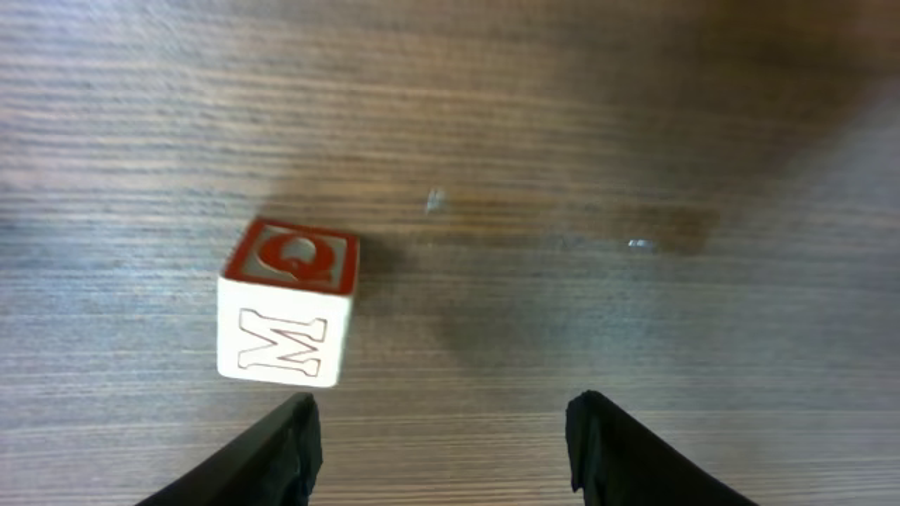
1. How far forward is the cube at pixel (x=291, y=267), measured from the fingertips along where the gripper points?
In the pointing direction, the distance still to close between the jaws and the cube at pixel (x=291, y=267) is 26 mm.
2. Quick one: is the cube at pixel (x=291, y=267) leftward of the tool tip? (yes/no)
Yes
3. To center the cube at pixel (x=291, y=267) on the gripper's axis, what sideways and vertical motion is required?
To center the cube at pixel (x=291, y=267) on the tool axis, the gripper moves 37 mm to the left and 21 mm up.
